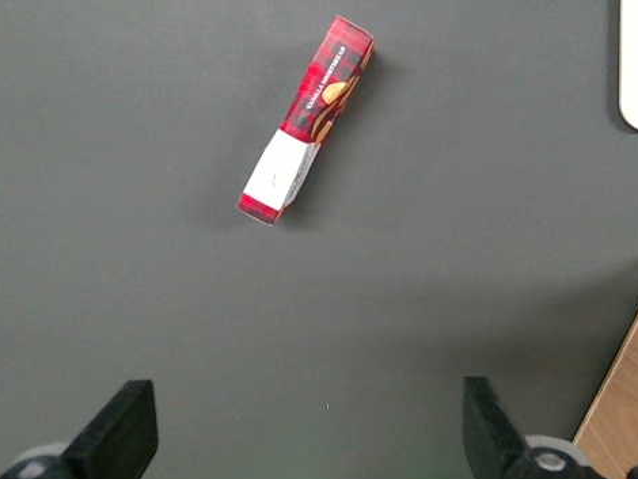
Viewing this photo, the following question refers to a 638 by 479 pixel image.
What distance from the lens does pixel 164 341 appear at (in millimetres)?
672

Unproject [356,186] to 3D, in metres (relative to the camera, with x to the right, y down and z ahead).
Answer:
(0.044, -0.062, 0.612)

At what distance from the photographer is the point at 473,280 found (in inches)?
24.47

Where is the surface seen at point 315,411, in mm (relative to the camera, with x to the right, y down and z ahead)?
(-3, 216, 673)

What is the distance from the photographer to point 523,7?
556mm

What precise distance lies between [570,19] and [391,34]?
198mm

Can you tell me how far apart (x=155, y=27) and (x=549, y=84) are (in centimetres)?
45.0

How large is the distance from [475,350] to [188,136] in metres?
0.429

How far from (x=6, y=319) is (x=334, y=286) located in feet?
1.372

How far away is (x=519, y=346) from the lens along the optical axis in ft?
2.075

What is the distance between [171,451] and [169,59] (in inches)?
19.35

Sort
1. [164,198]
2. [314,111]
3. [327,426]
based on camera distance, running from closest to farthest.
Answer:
[314,111] < [164,198] < [327,426]

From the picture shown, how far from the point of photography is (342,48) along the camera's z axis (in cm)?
48.3

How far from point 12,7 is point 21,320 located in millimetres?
377

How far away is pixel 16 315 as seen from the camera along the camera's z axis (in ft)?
2.241

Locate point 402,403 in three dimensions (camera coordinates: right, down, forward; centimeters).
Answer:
(10.4, 20.4, 66.1)

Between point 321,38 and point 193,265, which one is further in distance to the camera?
point 193,265

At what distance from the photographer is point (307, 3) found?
1.888 feet

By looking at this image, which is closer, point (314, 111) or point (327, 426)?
point (314, 111)

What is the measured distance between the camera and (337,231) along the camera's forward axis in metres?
0.625

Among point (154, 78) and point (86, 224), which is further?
point (86, 224)

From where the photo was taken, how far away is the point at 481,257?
615mm

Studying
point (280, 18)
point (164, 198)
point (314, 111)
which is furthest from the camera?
point (164, 198)
